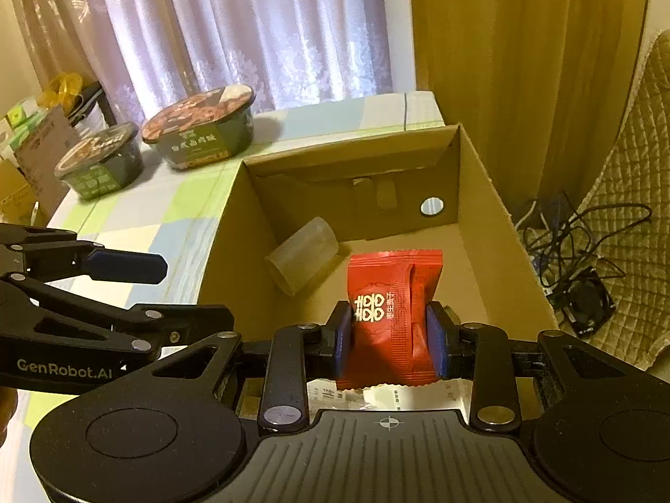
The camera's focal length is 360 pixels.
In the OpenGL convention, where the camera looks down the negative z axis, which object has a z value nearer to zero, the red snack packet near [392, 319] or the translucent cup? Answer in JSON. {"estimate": "the red snack packet"}
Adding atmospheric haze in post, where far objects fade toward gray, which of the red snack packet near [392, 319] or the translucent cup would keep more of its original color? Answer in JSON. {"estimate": "the red snack packet"}
